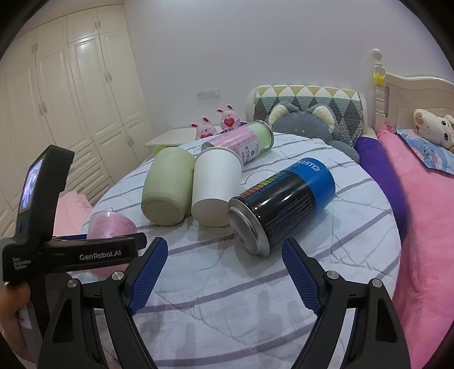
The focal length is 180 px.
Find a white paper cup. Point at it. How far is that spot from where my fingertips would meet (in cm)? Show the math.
Where the fingertips would meet: pixel (225, 242), depth ≈ 12.9 cm
White paper cup: pixel (218, 169), depth ≈ 21.2 cm
Ahead = object depth − fingertip depth = 21.2 − 12.9 = 8.3 cm
Right of the fingertips ≈ -0.9 cm
Down from the fingertips ≈ -6.6 cm
Distance = √(ahead² + right² + down²) = √(8.3² + (-0.9)² + (-6.6)²) = 10.6 cm
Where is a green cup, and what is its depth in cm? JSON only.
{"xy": [167, 187], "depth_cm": 21.2}
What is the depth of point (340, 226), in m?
0.169
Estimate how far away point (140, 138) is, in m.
1.847
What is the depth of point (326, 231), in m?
0.170
